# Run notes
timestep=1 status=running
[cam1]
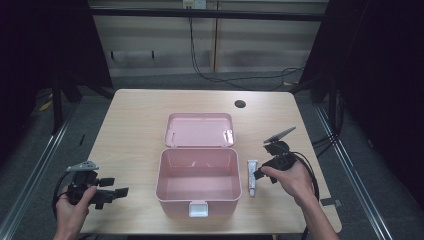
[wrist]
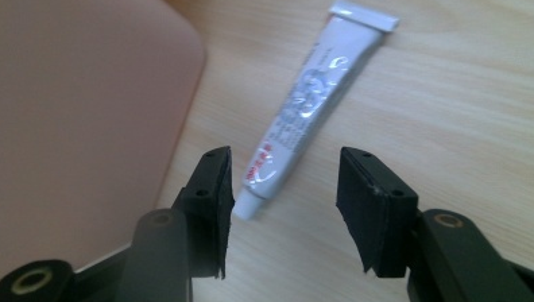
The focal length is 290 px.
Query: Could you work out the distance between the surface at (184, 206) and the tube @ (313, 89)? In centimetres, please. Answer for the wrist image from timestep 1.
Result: 10.8
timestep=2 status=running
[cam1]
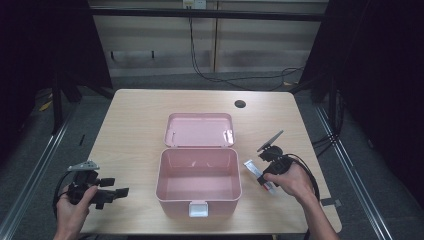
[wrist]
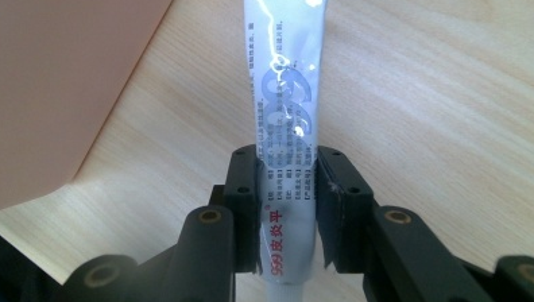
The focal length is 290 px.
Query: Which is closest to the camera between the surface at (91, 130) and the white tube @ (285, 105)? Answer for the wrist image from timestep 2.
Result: white tube @ (285, 105)
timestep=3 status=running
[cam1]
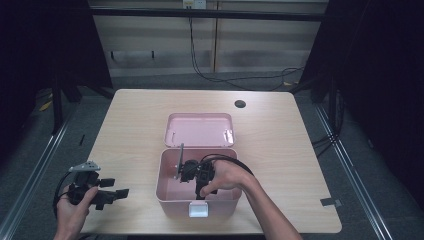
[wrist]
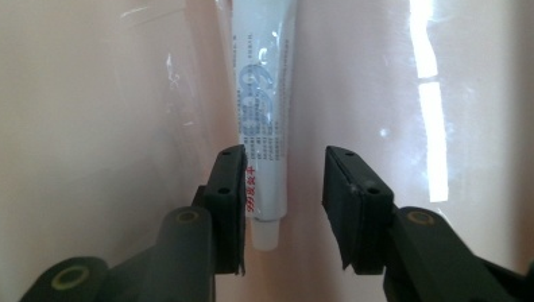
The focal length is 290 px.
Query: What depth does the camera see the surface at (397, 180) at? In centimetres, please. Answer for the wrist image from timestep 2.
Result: 14.2
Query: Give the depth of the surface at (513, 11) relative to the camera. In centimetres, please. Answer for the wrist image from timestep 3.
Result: 12.1
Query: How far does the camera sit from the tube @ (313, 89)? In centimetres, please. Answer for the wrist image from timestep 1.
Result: 15.8
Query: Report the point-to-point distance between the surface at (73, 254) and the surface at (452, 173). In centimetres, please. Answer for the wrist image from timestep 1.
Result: 19.8
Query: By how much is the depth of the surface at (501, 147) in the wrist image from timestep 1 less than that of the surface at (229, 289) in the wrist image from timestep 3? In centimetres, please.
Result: 3.5
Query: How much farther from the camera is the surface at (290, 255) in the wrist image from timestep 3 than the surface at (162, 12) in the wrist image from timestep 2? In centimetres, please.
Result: 2.7
